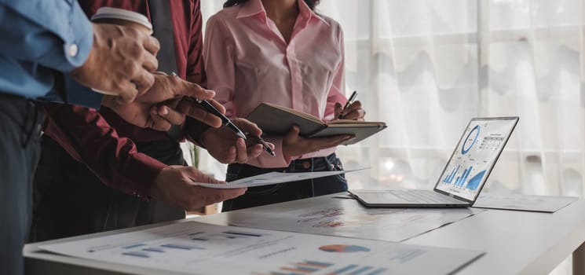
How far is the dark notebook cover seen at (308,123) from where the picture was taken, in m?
1.446 metres or so.
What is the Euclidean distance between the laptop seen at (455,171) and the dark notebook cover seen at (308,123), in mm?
Best guess: 276 millimetres.
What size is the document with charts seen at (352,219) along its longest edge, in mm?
close to 359 millimetres
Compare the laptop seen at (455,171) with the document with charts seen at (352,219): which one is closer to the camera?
The document with charts is the nearer one.
